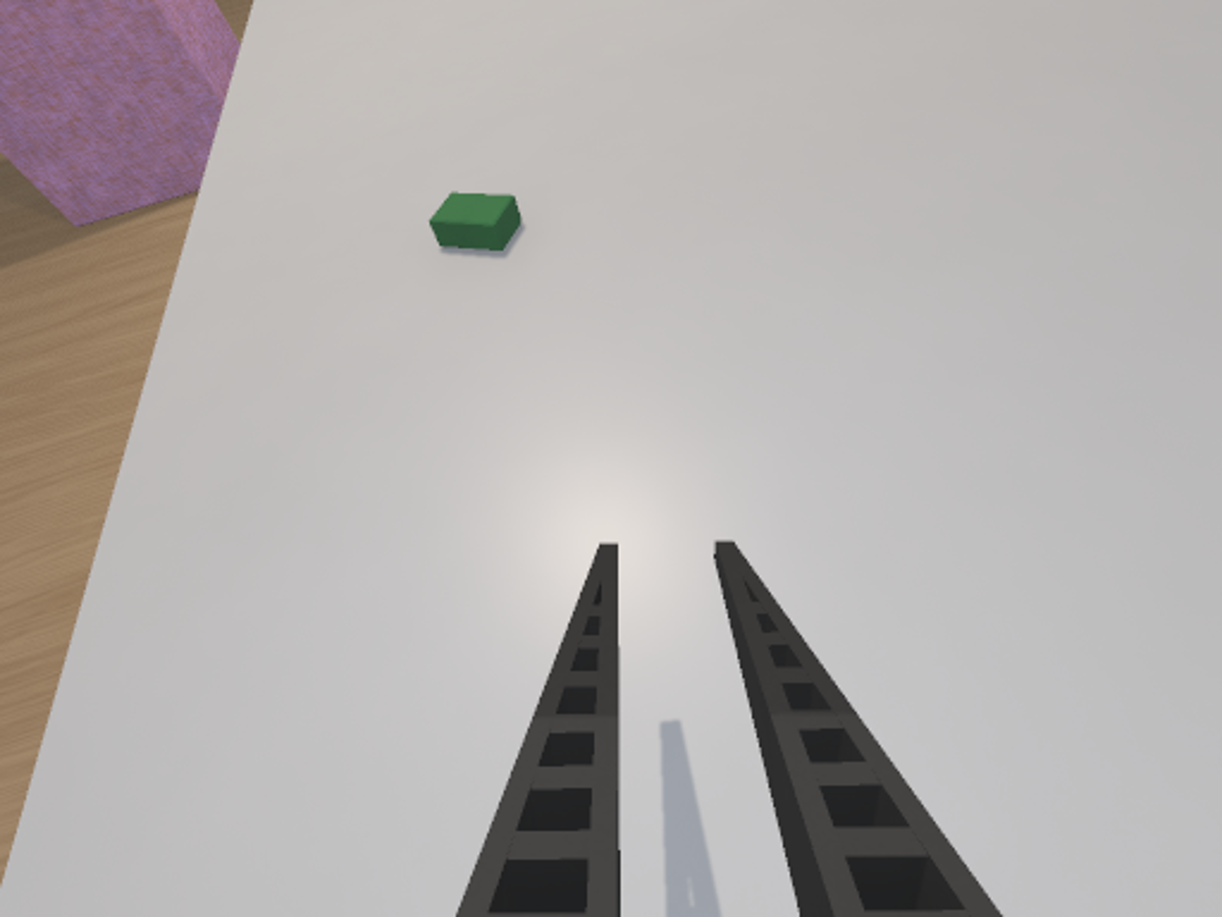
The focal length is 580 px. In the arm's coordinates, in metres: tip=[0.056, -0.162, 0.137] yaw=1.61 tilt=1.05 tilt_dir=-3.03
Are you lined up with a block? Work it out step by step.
Block: pixel (476, 220)
Where the gripper would land, going straight down: (678, 621)
Offset right in the image ≈ -0.089 m
Offset up in the image ≈ 0.216 m
Image right, in the arm's axes = (cos(yaw), sin(yaw)) = (cos(1.61), sin(1.61)) = (-0.039, 0.999)
Image up, in the arm's axes = (-sin(yaw), cos(yaw)) = (-0.999, -0.039)
Move = offset right × image right + offset up × image up = -0.089 × (-0.039, 0.999) + 0.216 × (-0.999, -0.039) = (-0.212, -0.097) m
New position = tip + move = (0.056, -0.162) + (-0.212, -0.097) = (-0.156, -0.259) m
Distance to move = √((-0.212)² + (-0.097)²) = 0.233 m
Lined up (within 0.02 m)? 0.233 ≥ 0.02, so no
